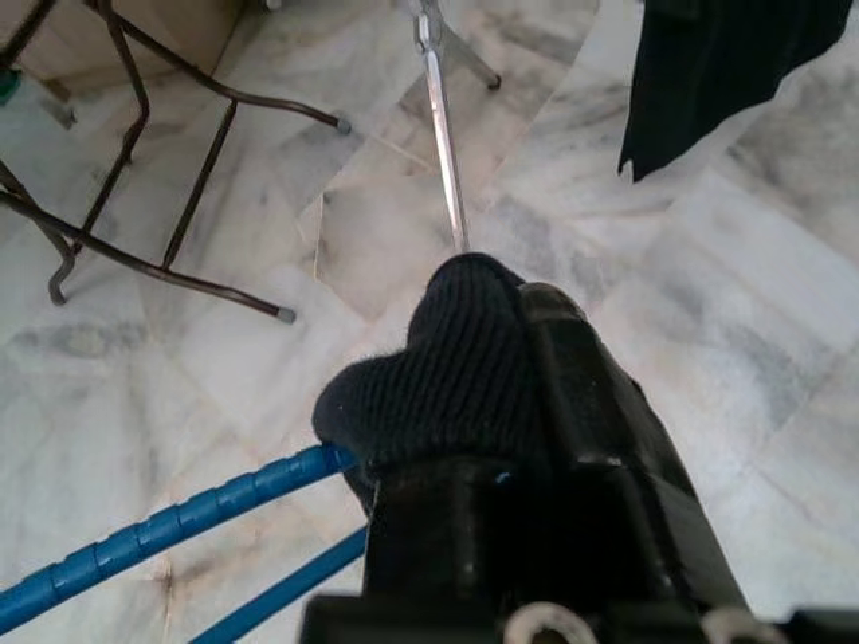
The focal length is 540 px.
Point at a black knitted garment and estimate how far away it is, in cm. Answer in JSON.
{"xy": [373, 409], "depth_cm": 6.5}
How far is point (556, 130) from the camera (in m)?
0.975
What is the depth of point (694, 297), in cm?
76.9
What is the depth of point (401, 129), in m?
1.091
